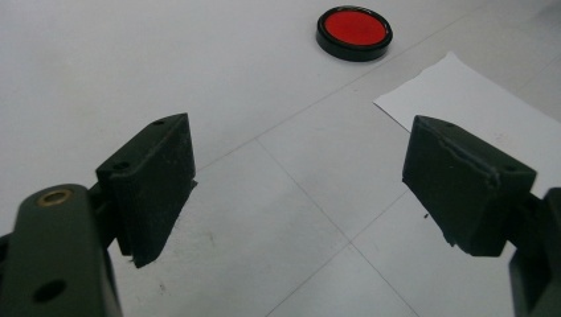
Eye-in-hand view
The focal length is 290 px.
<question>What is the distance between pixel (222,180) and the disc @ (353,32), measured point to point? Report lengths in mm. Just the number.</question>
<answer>180</answer>
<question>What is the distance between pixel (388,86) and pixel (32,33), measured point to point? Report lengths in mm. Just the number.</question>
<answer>311</answer>
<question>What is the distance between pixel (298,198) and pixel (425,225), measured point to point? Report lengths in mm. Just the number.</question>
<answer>78</answer>
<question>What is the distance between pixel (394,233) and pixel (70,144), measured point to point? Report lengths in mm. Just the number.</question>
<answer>214</answer>
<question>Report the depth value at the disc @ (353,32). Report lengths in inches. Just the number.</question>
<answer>10.1</answer>
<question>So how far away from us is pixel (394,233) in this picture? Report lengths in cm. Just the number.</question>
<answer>16.8</answer>
